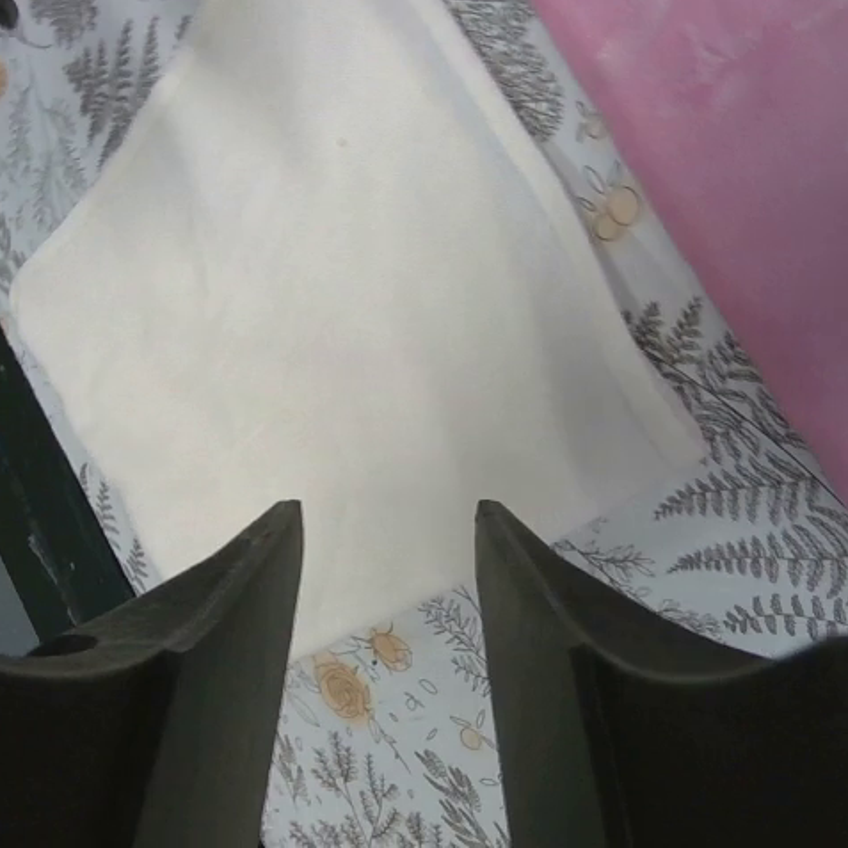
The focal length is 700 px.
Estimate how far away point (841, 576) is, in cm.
19.3
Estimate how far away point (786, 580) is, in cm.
20.1
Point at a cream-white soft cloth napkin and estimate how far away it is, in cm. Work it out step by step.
Pixel: (324, 292)
Edge pixels: (177, 61), (470, 573)
Span in pixels = √((470 − 177)² + (573 − 61)²) = 590 px
True span ≈ 24.3 cm
Distance = focal length × true span ÷ span in pixels = 700 × 24.3 ÷ 590 = 28.8 cm
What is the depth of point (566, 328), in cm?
22.3
